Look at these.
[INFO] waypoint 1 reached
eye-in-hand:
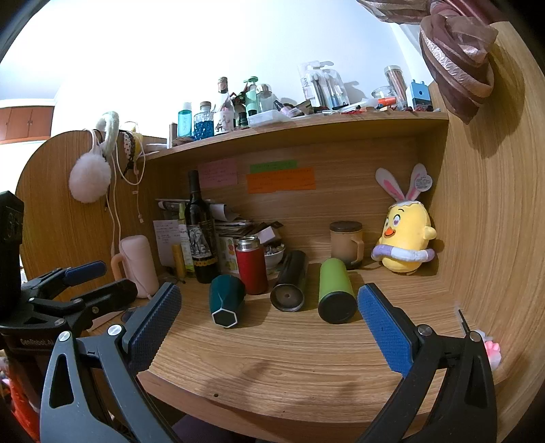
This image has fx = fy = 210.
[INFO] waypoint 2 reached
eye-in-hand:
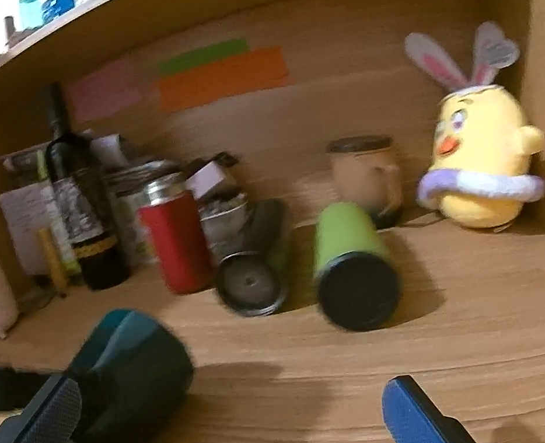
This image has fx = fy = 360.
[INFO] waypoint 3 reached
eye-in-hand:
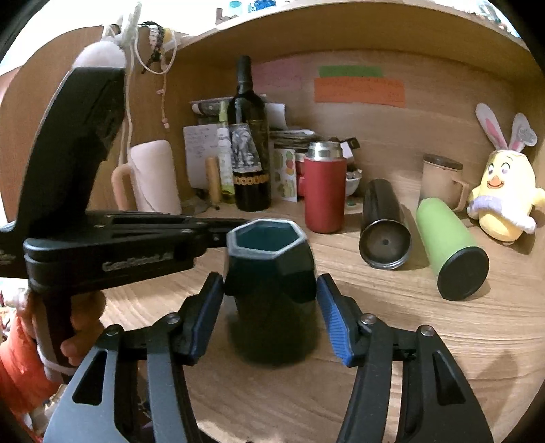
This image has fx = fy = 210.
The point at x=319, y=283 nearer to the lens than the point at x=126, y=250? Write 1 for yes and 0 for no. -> 0
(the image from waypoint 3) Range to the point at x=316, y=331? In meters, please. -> 0.154 m
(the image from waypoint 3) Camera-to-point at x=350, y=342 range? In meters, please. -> 0.065 m
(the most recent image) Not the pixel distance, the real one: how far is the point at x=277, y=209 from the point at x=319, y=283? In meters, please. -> 0.291 m
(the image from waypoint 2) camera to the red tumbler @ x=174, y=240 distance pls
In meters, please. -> 0.369 m
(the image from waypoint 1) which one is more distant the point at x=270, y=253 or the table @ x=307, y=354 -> the point at x=270, y=253
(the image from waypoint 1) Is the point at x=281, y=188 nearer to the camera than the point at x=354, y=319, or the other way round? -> the point at x=354, y=319
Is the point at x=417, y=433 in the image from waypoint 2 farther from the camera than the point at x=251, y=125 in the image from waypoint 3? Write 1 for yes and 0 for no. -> 0
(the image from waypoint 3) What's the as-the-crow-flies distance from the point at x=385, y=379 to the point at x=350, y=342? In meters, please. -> 0.023 m
